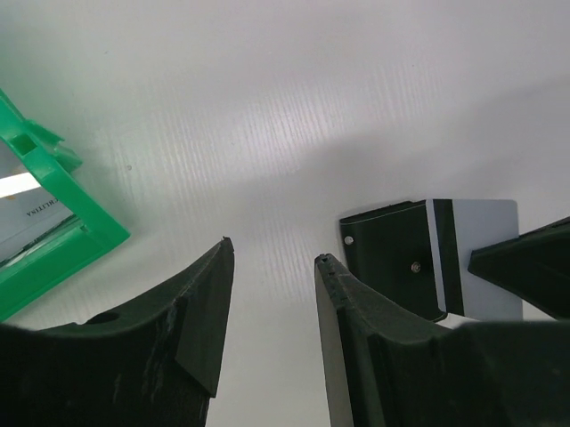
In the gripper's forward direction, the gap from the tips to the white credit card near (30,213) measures 5.3 centimetres.
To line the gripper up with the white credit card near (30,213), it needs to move 14.6 centimetres left.
